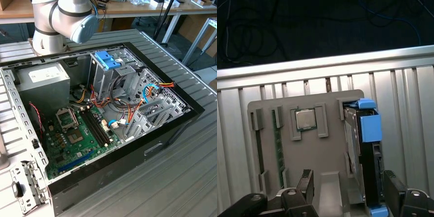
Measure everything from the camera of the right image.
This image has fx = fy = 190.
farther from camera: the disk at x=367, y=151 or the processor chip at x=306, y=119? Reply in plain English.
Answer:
The processor chip is further away.
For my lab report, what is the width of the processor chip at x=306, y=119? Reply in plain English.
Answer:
My estimate is 0.032 metres.
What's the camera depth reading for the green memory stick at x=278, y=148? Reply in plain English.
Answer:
Somewhere near 0.321 metres.
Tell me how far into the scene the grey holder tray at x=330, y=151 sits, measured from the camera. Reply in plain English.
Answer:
Approximately 0.342 metres.
